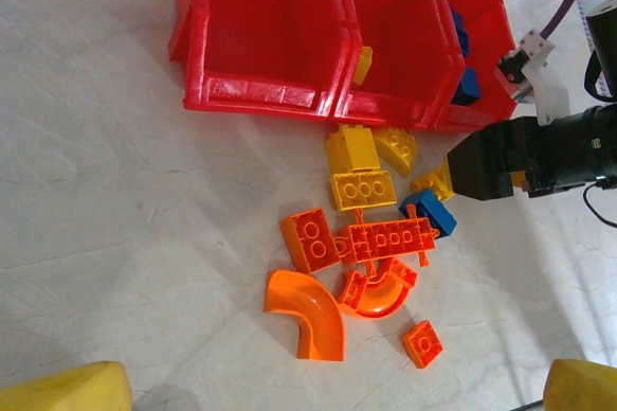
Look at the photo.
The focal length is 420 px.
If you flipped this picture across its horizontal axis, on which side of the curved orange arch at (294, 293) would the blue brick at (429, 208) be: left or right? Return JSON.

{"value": "right"}

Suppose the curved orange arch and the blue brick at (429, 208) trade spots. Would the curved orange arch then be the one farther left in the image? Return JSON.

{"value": "no"}

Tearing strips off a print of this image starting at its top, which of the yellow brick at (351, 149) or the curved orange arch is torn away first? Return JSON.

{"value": "the yellow brick"}

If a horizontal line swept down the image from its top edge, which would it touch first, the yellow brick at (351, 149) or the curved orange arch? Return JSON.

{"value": "the yellow brick"}

